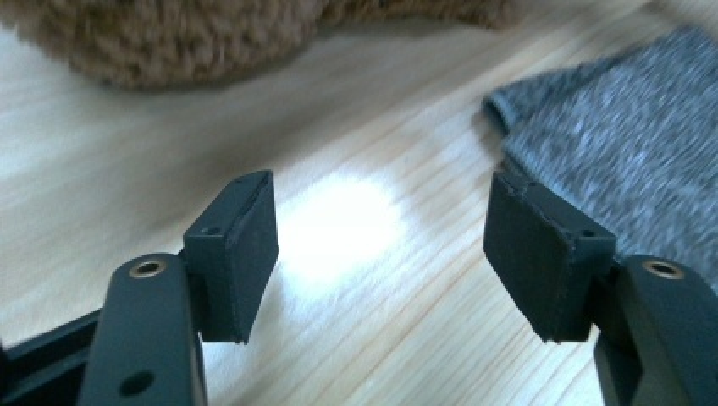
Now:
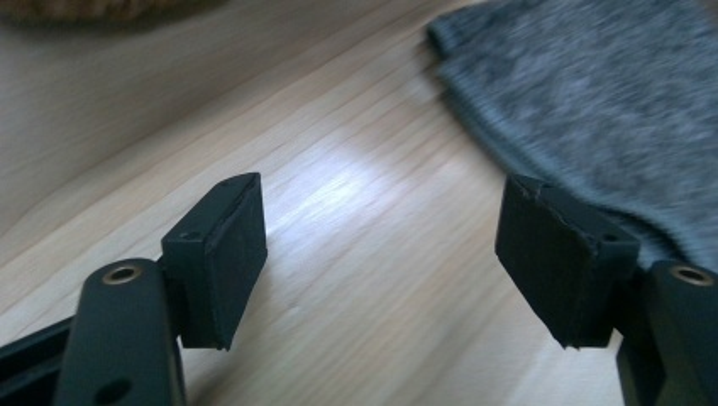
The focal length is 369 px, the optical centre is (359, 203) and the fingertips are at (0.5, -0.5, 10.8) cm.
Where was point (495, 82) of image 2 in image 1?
[558, 158]
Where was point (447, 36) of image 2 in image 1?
[507, 109]
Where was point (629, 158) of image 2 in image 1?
[697, 237]
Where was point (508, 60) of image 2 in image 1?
[571, 136]
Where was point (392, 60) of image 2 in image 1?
[451, 129]
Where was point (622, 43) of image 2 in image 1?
[677, 115]
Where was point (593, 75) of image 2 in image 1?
[653, 148]
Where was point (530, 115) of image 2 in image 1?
[593, 192]
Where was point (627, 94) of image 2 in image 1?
[688, 166]
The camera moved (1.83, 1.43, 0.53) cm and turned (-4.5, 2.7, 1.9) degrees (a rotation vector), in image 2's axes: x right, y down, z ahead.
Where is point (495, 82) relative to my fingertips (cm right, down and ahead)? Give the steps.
Match in image 1: (558, 158)
Lens distortion: small
Corrected for the turn = (558, 158) rotated by (4.5, -2.7, -1.9) degrees = (537, 123)
Shift in x = 537 − 495 = 42 px
Pixels from centre = 537 − 359 = 178 px
Depth = (focal length × move right − pixels from centre × move ahead) ÷ shift = (369 × 1.83 − 178 × 0.53) ÷ 42 = (675.27 − 94.34) ÷ 42 = 580.93 ÷ 42 = 13.8 cm
Right of the camera = (x − centre x) × depth ÷ focal length = (495 − 359) × 13.8 ÷ 369 = 5.1 cm
Down from the camera = (y − centre y) × depth ÷ focal length = (82 − 203) × 13.8 ÷ 369 = -4.5 cm
From the fingertips = (right, down, depth) − fingertips = (5.1, -4.5, 13.8) − (0.5, -0.5, 10.8) = (4.6, -4.0, 3.0) cm
Is that point where the fingertips would close? no
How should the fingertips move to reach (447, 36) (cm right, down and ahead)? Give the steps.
Match in image 1: (507, 109)
Lens distortion: small
Corrected for the turn = (507, 109) rotated by (4.5, -2.7, -1.9) degrees = (487, 75)
Shift in x = 487 − 447 = 40 px
Pixels from centre = 487 − 359 = 128 px
Depth = (focal length × move right − pixels from centre × move ahead) ÷ shift = (369 × 1.83 − 128 × 0.53) ÷ 40 = (675.27 − 67.84) ÷ 40 = 607.43 ÷ 40 = 15.2 cm
Right of the camera = (x − centre x) × depth ÷ focal length = (447 − 359) × 15.2 ÷ 369 = 3.6 cm
Down from the camera = (y − centre y) × depth ÷ focal length = (36 − 203) × 15.2 ÷ 369 = -6.9 cm
From the fingertips = (right, down, depth) − fingertips = (3.6, -6.9, 15.2) − (0.5, -0.5, 10.8) = (3.1, -6.4, 4.4) cm
Is that point where the fingertips would close? no
